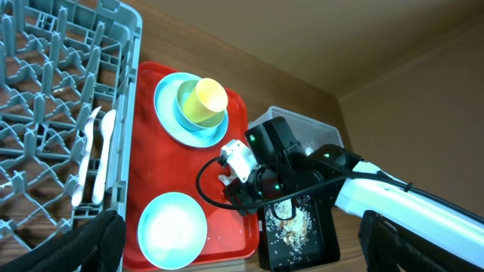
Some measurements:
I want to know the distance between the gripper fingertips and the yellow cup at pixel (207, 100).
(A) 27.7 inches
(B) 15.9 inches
(B) 15.9 inches
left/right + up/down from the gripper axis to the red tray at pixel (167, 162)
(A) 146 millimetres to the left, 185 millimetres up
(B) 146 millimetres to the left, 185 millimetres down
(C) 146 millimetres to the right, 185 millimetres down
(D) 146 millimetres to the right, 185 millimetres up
(B) 146 millimetres to the left, 185 millimetres down
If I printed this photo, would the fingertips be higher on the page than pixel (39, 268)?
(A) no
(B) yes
(B) yes
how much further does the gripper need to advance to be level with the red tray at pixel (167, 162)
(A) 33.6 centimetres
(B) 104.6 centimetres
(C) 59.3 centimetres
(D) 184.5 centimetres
(A) 33.6 centimetres
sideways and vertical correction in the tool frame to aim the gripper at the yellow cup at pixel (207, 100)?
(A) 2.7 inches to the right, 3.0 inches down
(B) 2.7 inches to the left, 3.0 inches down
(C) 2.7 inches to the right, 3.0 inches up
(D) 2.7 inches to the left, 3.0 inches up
(B) 2.7 inches to the left, 3.0 inches down
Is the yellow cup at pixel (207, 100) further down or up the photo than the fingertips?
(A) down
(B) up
(B) up
